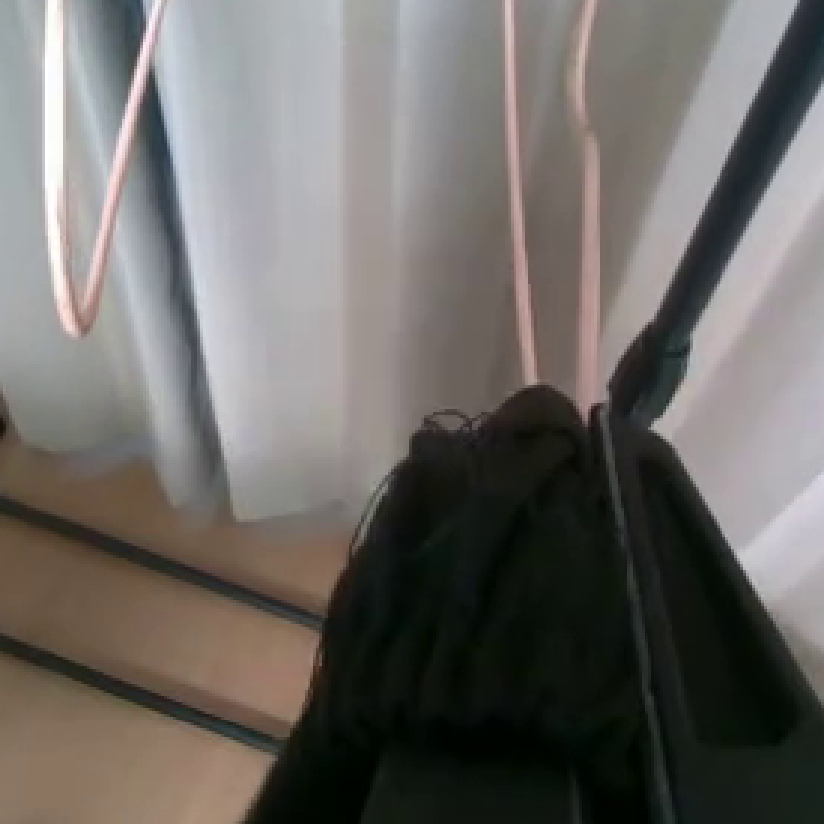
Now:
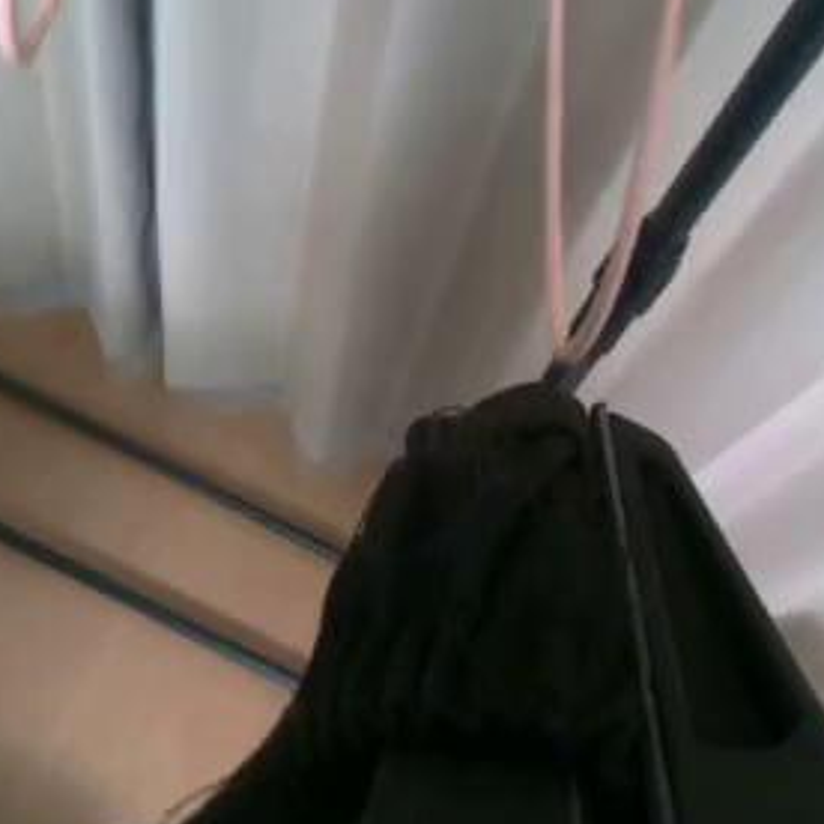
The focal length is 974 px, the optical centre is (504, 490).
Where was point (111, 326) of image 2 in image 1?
[174, 472]
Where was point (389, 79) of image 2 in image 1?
[398, 215]
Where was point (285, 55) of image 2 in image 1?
[301, 205]
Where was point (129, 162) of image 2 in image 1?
[175, 321]
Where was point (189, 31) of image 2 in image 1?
[211, 200]
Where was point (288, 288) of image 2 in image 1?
[336, 411]
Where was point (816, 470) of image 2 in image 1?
out of view
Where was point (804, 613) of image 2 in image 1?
out of view
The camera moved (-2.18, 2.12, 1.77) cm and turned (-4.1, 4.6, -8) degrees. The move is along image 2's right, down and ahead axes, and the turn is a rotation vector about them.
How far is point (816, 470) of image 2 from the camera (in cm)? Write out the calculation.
In image 1: out of view, so can't triangulate
Estimated depth: about 95.8 cm
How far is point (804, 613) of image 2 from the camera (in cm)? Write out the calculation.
In image 1: out of view, so can't triangulate
Estimated depth: about 117.7 cm
